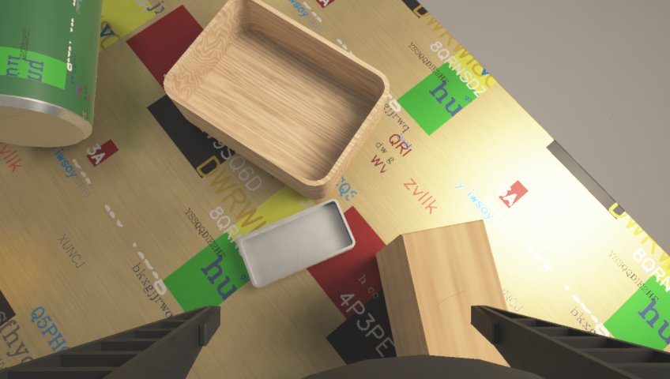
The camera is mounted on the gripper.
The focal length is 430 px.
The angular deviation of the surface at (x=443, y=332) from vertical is 90°.
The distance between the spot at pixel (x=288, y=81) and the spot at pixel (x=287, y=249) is 0.12 metres.
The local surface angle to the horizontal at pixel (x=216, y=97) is 0°.
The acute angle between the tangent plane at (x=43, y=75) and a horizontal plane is 45°.
